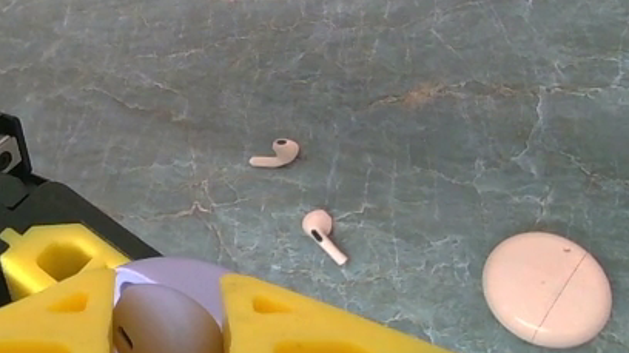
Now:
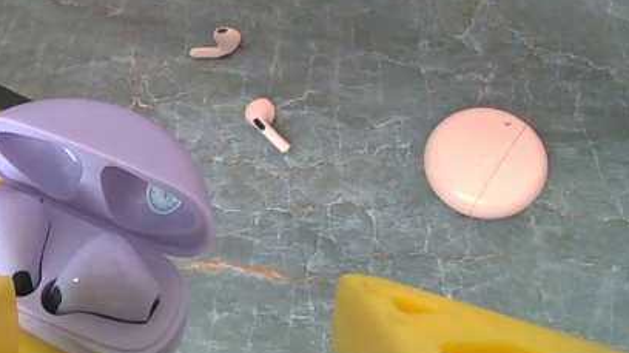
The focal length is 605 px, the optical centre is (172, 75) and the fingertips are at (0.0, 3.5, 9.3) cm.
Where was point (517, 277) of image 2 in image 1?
out of view
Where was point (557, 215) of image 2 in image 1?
[625, 349]
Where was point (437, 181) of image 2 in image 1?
[496, 304]
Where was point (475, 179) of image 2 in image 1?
[536, 305]
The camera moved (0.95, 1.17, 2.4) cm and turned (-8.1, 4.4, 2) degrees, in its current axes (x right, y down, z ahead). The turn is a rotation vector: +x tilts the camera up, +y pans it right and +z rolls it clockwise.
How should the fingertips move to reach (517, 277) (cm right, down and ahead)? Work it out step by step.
Same point in image 1: out of view, so can't triangulate
Depth by eye ≈ 26.0 cm
Right of the camera ≈ 15.0 cm
Down from the camera ≈ 8.8 cm
From the fingertips = (right, down, depth) − fingertips = (15.0, 8.8, 26.0) − (0.0, 3.5, 9.3) = (15.0, 5.3, 16.7) cm
Between the fingers? no
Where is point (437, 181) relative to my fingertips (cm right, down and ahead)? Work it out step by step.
Same point in image 1: (496, 304)
Lens distortion: small, but there's too little parallax to triangulate reliably
Depth by eye ≈ 27.0 cm
Right of the camera = (x − centre x) × depth / focal length = (437 − 172) × 27.0 / 605 = 11.8 cm
Down from the camera = (y − centre y) × depth / focal length = (181 − 75) × 27.0 / 605 = 4.7 cm
From the fingertips = (right, down, depth) − fingertips = (11.8, 4.7, 27.0) − (0.0, 3.5, 9.3) = (11.8, 1.2, 17.7) cm
Between the fingers? no
